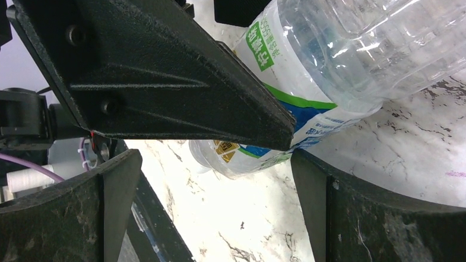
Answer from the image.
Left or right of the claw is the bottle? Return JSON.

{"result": "right"}

